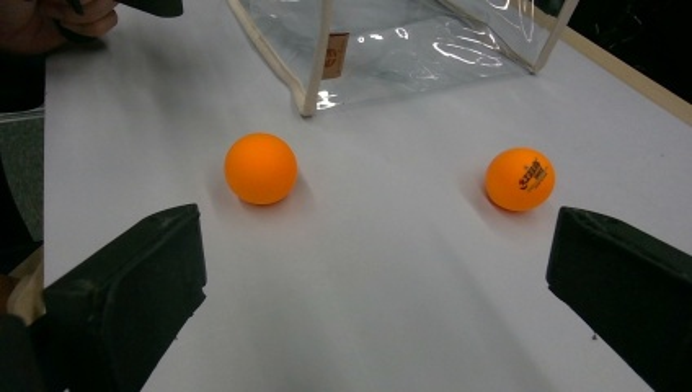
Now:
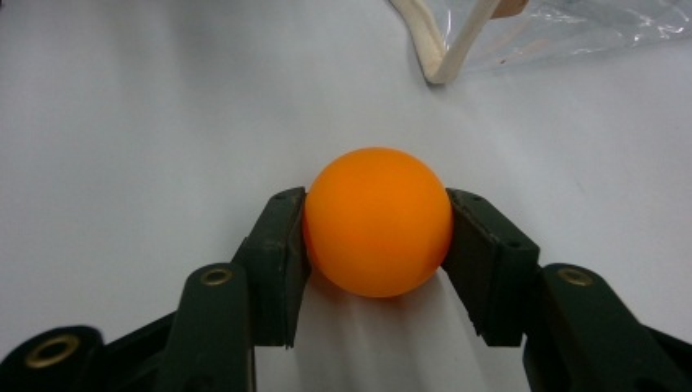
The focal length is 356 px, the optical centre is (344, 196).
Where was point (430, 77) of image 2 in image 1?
[301, 112]
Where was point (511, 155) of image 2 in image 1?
[349, 147]
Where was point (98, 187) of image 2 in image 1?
[113, 175]
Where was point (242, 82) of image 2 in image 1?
[194, 122]
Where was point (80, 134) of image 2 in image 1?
[100, 152]
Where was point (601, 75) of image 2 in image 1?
[401, 107]
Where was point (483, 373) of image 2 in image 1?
[331, 242]
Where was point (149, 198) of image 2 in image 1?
[143, 179]
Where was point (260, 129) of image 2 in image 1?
[206, 143]
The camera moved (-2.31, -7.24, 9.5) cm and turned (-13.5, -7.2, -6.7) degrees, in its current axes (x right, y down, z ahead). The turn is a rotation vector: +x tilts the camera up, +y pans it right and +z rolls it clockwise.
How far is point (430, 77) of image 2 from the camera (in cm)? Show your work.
In image 1: (301, 112)
Lens distortion: small
Corrected for the turn = (301, 112) rotated by (13.5, 7.2, 6.7) degrees = (360, 15)
Disparity in x = 360 - 430 = -70 px
Pixels from centre = 360 - 344 = 16 px
Depth = (focal length * move right - pixels from centre * move ahead) / disparity = (356 * (-2.31) - 16 * 9.5) / (-70) = (-822.36 - 152) / (-70) = -974.36 / (-70) = 13.9 cm
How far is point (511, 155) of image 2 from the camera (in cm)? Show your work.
In image 1: (349, 147)
Lens distortion: small
Corrected for the turn = (349, 147) rotated by (13.5, 7.2, 6.7) degrees = (407, 60)
Disparity in x = 407 - 511 = -104 px
Pixels from centre = 407 - 344 = 63 px
Depth = (focal length * move right - pixels from centre * move ahead) / disparity = (356 * (-2.31) - 63 * 9.5) / (-104) = (-822.36 - 598.5) / (-104) = -1420.86 / (-104) = 13.7 cm
